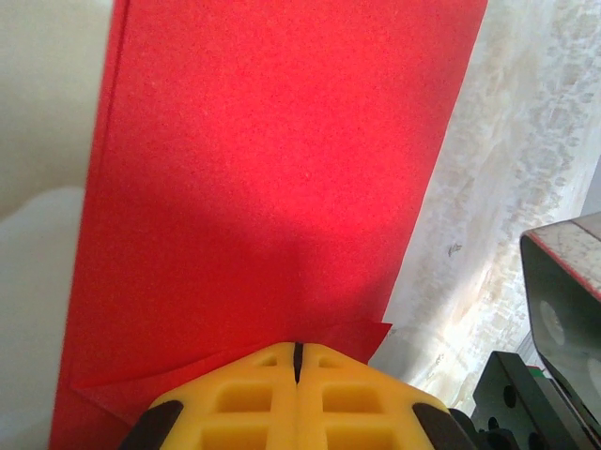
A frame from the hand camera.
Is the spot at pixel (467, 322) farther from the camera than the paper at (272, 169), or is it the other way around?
spot at pixel (467, 322)
